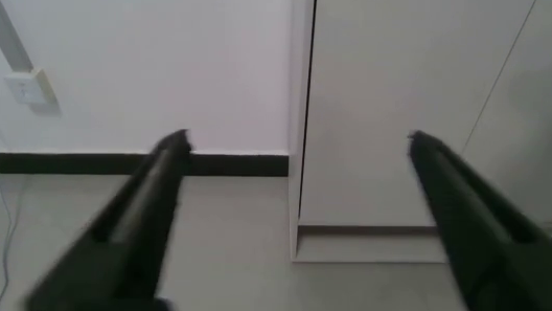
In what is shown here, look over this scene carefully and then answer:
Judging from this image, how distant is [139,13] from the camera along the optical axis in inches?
22.97

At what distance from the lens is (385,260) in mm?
647

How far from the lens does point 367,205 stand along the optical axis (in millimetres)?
539

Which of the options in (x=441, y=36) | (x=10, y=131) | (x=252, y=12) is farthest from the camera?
(x=10, y=131)

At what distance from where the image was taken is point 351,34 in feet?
1.188

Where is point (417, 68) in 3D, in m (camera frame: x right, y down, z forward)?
(0.163, -0.100, 0.390)

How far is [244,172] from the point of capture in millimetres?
793

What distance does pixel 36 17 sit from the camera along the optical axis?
585 mm

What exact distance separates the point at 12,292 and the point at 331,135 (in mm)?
630

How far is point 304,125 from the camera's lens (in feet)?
1.427

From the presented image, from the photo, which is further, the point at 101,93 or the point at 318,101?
the point at 101,93

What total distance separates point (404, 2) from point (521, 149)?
0.282 meters

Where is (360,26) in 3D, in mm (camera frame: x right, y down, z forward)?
(89, -136, 358)

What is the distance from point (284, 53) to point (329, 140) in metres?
0.245

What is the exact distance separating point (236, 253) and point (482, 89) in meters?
0.491

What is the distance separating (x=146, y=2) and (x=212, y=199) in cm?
40.7

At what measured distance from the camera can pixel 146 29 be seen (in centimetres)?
60.2

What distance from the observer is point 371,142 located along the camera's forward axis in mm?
457

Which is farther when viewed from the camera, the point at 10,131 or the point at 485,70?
the point at 10,131

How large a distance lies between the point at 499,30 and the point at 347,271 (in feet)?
1.506

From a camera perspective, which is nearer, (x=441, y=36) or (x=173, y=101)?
(x=441, y=36)

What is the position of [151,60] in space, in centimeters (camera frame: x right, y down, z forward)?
(-23.7, -17.9, 63.5)

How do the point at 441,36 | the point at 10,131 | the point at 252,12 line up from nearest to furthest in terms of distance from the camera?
the point at 441,36 → the point at 252,12 → the point at 10,131
